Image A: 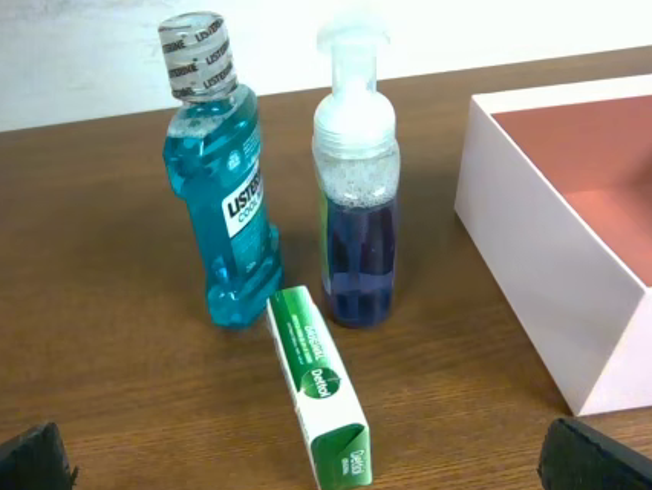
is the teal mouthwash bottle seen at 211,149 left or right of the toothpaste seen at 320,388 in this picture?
left

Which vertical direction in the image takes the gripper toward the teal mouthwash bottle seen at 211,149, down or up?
up

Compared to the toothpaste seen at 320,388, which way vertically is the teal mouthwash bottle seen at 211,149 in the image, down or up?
up

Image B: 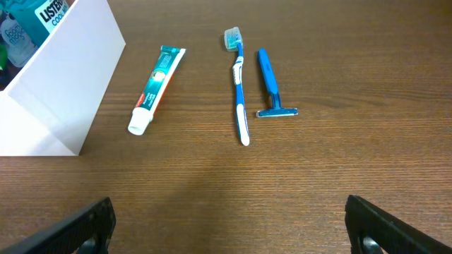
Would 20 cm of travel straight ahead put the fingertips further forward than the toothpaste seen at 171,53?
No.

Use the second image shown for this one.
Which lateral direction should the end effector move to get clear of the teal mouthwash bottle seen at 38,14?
right

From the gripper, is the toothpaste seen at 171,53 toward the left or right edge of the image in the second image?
left

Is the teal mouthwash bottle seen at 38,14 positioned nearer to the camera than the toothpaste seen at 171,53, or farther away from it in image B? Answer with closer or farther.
closer

